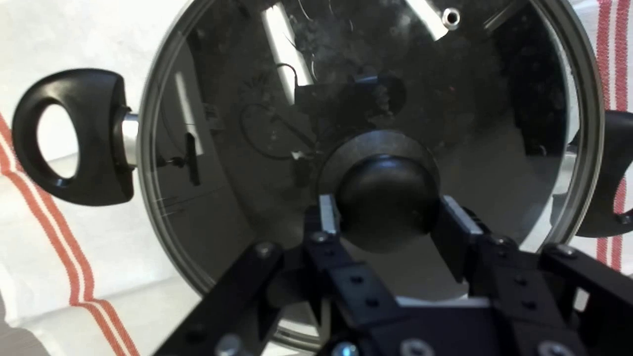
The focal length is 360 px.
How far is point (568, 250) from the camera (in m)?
0.12
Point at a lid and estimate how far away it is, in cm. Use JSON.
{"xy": [488, 100], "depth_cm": 18.4}
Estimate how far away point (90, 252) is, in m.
0.37
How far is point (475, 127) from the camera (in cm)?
18.7
